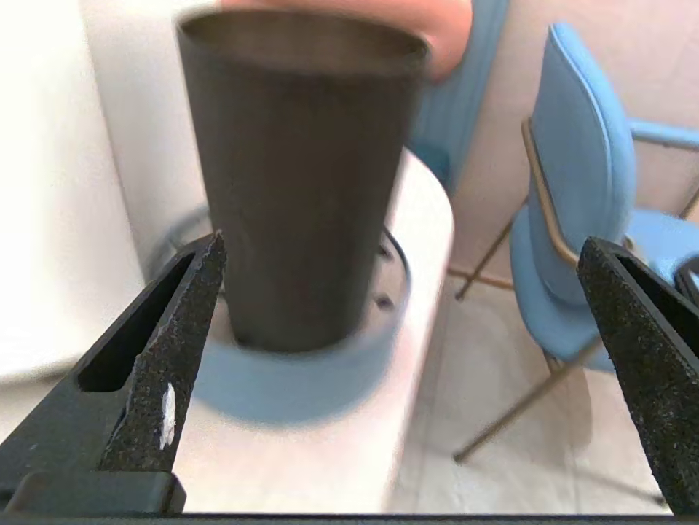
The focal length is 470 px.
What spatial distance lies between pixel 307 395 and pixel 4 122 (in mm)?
164

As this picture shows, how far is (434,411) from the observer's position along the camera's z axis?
1.079 metres

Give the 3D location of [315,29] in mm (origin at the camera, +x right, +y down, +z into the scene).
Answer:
(-13, -91, 187)

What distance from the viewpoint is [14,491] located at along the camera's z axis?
0.064 meters

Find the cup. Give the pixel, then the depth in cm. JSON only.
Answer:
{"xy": [299, 175], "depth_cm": 15.5}

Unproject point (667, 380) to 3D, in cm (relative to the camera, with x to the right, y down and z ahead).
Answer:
(6.1, 2.3, 8.9)

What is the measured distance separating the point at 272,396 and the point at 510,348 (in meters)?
1.132

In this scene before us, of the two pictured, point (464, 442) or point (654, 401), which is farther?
point (464, 442)

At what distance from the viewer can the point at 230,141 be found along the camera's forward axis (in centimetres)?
15.2

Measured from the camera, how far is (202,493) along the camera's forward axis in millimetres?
216

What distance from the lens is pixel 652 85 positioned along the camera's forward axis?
106.1 cm

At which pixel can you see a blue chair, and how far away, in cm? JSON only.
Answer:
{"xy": [583, 168], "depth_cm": 65.1}

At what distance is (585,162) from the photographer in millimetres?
645

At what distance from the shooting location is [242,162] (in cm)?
15.6

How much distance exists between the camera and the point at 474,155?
1.261m

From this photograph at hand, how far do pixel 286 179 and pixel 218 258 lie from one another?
0.041m

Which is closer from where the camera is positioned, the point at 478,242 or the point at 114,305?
the point at 114,305

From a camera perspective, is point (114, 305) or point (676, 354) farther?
point (114, 305)
